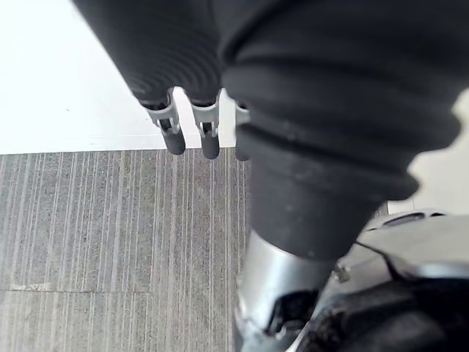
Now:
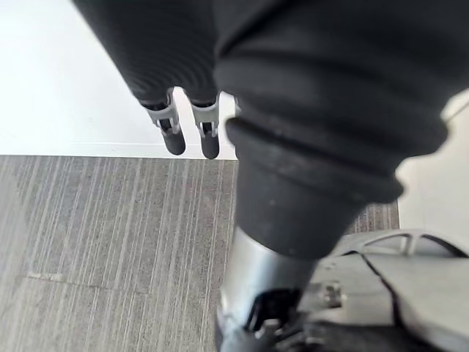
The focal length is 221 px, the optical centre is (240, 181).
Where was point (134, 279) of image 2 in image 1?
[132, 279]
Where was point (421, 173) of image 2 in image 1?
hidden
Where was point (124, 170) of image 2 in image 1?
[107, 165]
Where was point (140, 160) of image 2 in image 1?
[123, 153]
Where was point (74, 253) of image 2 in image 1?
[61, 259]
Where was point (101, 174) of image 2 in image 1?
[80, 171]
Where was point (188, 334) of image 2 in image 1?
[196, 326]
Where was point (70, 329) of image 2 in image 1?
[68, 338]
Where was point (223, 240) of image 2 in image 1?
[222, 230]
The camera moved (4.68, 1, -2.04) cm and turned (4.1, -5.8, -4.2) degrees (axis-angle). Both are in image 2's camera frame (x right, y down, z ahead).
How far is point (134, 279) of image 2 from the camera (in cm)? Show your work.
Same point in image 1: (132, 279)
Lens distortion: small
Without the rotation = (132, 279) rotated by (-4.1, 5.8, 4.2) degrees = (148, 286)
Shift in x = 148 − 134 = 14 px
Pixels from centre = 148 − 240 = -92 px
Depth = (focal length × move right − pixels from centre × move ahead) ÷ shift = (221 × 4.68 − (-92) × (-2.04)) ÷ 14 = (1034.28 − 187.68) ÷ 14 = 846.6 ÷ 14 = 60.5 cm
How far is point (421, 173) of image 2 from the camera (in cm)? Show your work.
Same point in image 1: hidden, so can't triangulate
Depth ≈ 51.0 cm
